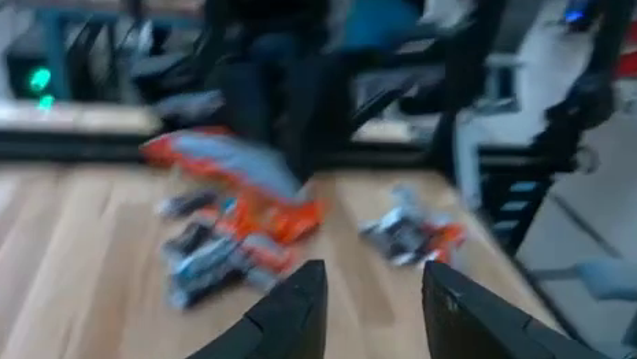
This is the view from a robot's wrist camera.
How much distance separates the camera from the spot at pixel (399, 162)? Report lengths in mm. 727 mm
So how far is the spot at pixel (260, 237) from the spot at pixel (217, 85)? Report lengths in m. 0.289 m
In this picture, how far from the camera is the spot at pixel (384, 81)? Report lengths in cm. 25.3 cm
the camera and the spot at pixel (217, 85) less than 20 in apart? yes
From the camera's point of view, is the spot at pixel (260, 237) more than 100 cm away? no
